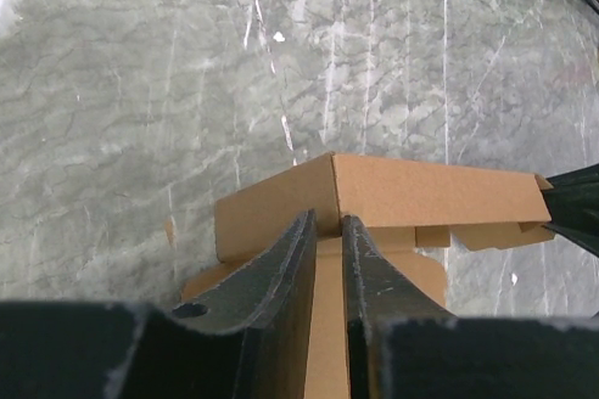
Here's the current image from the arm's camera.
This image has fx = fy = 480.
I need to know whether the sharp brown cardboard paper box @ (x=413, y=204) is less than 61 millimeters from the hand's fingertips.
yes
